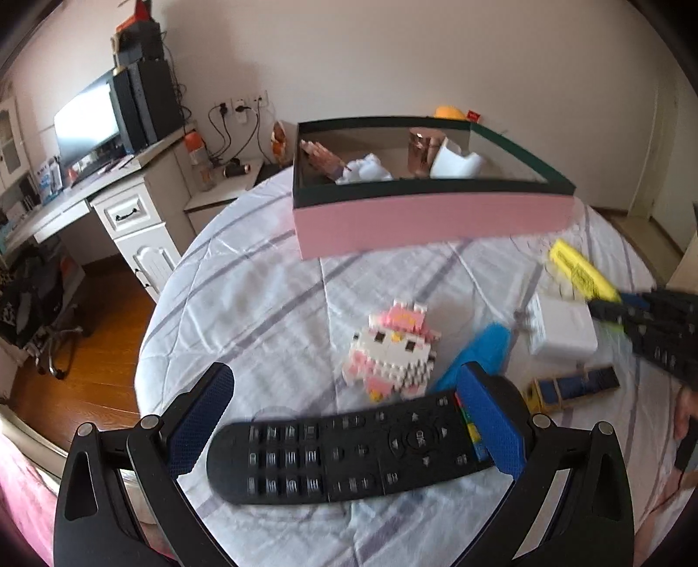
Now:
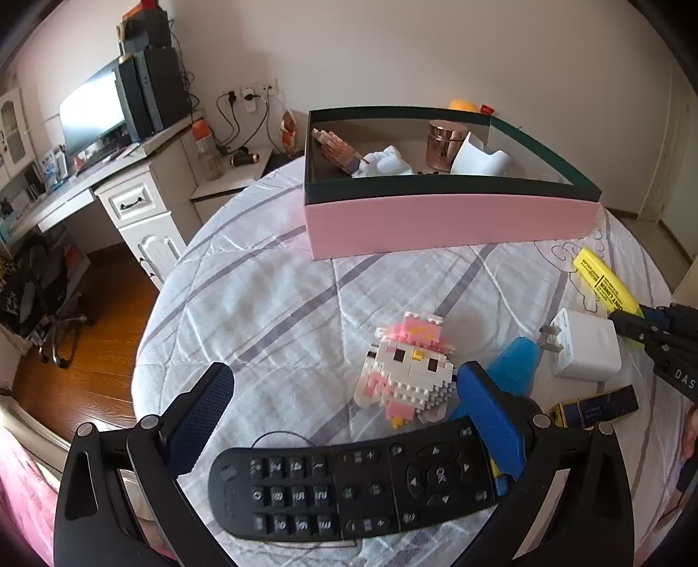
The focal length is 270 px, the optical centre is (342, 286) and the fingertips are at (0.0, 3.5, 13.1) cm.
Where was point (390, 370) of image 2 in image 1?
[369, 349]
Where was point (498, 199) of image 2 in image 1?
[475, 198]
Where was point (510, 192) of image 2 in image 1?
[486, 192]
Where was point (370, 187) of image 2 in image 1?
[353, 192]
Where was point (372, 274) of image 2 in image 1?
[355, 269]
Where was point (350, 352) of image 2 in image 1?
[336, 337]
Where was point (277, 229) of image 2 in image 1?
[269, 232]
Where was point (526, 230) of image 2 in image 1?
[503, 225]
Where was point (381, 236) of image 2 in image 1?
[363, 236]
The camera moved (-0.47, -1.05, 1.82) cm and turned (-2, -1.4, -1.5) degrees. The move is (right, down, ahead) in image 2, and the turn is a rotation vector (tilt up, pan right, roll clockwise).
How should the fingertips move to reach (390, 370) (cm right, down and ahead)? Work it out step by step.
Same point in image 1: (369, 349)
Lens distortion: too large to triangulate
Depth ~ 10.7 cm
Right of the camera ~ 2.0 cm
Down from the camera ~ 3.5 cm
Offset = (right, down, depth) - fingertips = (2.0, 3.5, 10.7) - (0.0, 3.5, 13.1) = (2.0, 0.0, -2.4) cm
Would closing now pinch that exact spot? yes
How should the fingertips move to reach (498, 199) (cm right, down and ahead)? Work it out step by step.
Same point in image 1: (475, 198)
Lens distortion: too large to triangulate
Depth ~ 16.0 cm
Right of the camera ~ 11.1 cm
Down from the camera ~ -6.2 cm
Offset = (right, down, depth) - fingertips = (11.1, -6.2, 16.0) - (0.0, 3.5, 13.1) = (11.1, -9.7, 2.9) cm
Would closing now pinch that exact spot? no
